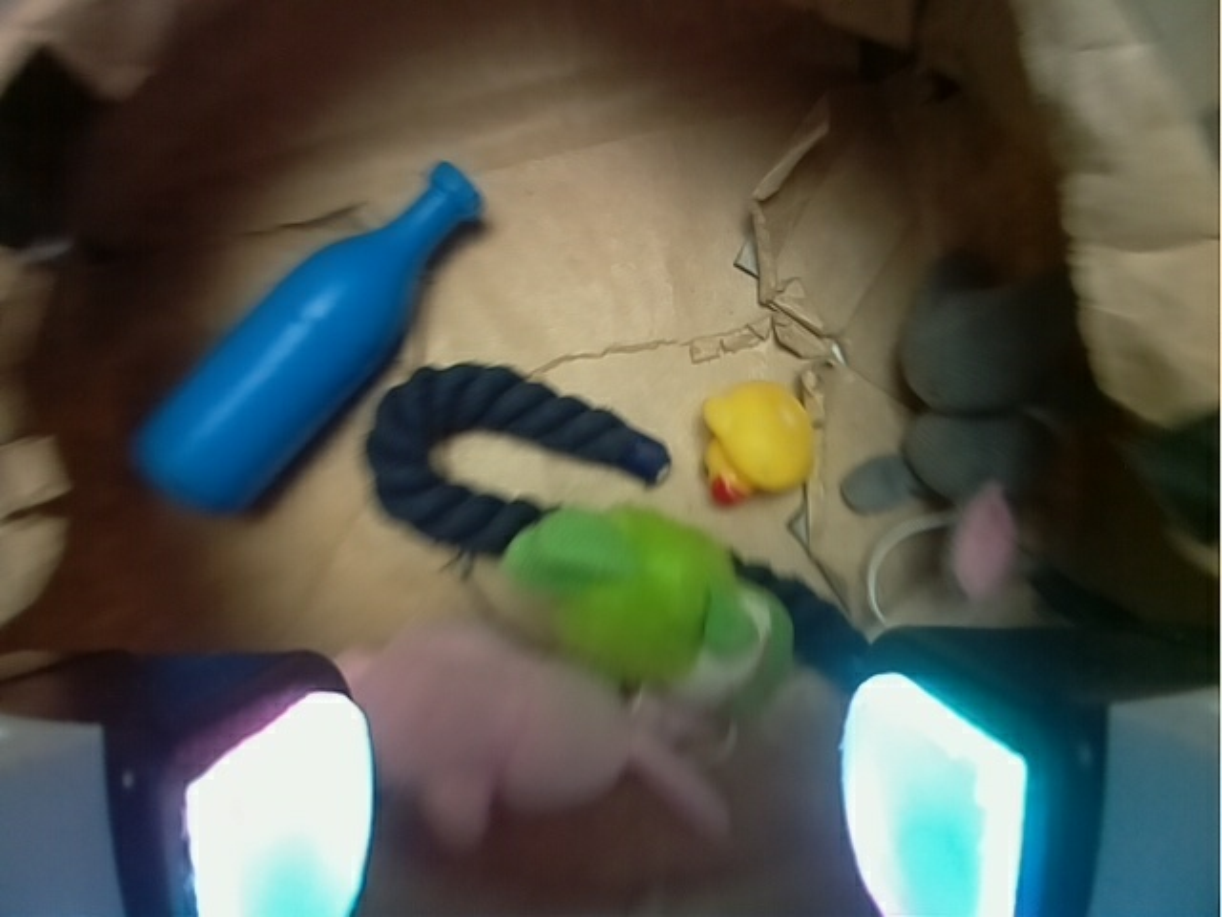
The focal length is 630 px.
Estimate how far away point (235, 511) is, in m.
0.172
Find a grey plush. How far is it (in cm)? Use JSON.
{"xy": [984, 383], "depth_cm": 15.3}
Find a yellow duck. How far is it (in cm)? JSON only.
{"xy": [758, 438], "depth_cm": 17.1}
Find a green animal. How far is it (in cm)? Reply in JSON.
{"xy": [638, 595], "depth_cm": 14.3}
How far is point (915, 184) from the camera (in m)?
0.183
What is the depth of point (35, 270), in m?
0.112
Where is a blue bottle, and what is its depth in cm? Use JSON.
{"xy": [287, 362], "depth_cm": 16.7}
